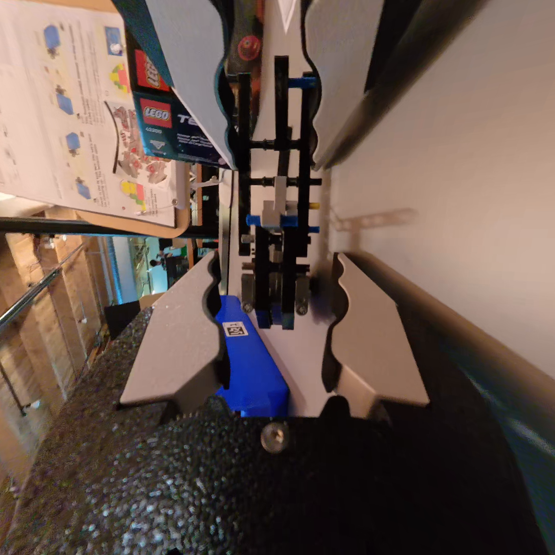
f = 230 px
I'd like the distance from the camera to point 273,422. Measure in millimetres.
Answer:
About 52 mm
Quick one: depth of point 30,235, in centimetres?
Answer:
About 431.6 cm
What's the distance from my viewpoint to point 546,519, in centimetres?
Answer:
About 6.7 cm
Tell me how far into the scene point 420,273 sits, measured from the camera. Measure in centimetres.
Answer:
About 10.0 cm
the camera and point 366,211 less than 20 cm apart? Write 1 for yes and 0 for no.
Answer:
1
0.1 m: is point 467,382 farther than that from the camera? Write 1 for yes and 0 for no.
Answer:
0
